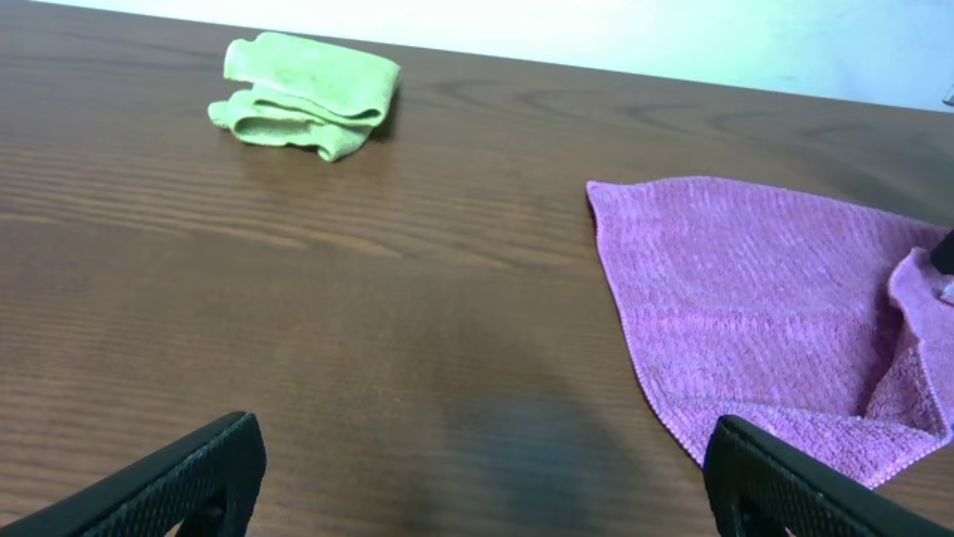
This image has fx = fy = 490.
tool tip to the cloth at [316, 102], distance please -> About 35 centimetres.
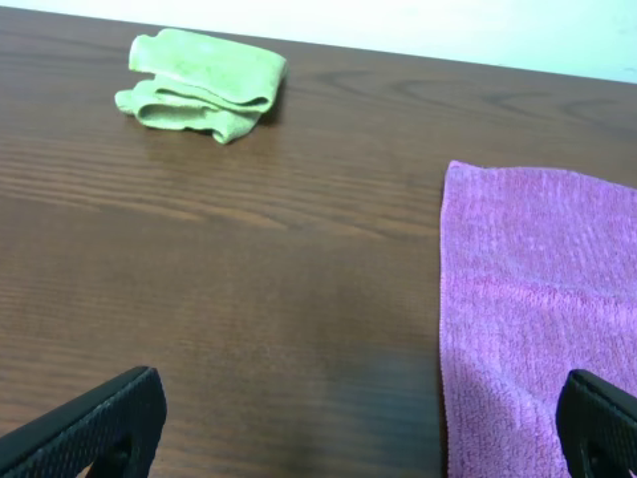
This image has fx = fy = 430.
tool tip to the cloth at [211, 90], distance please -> About 35 centimetres.
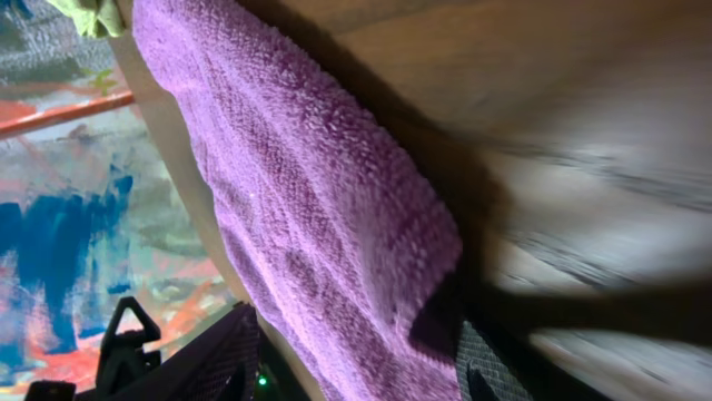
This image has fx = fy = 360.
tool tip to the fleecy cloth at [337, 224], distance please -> About 3 centimetres.
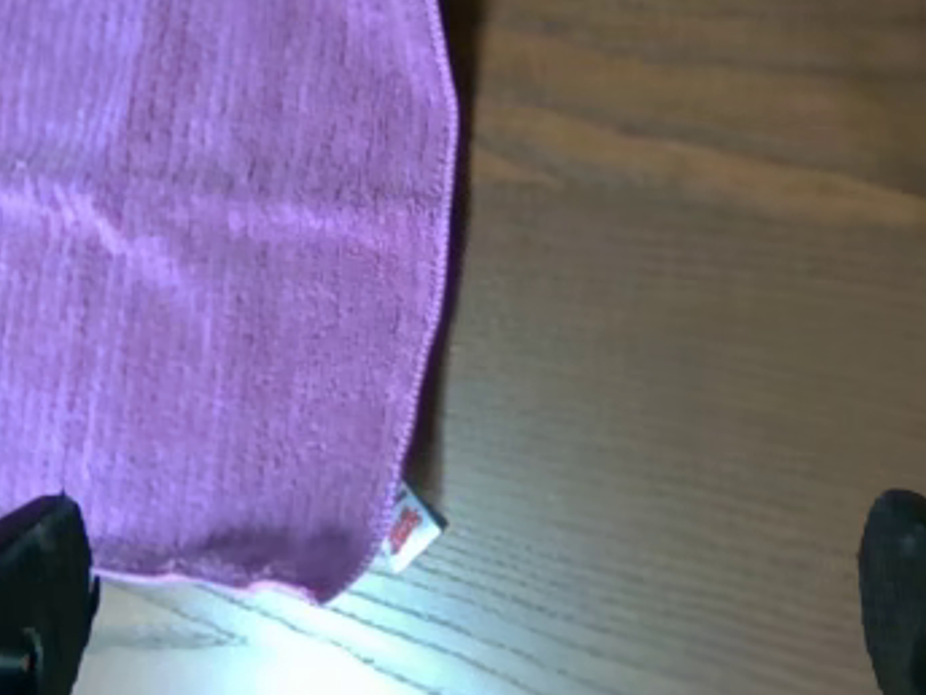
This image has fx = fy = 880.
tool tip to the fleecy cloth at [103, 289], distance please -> About 28 centimetres.
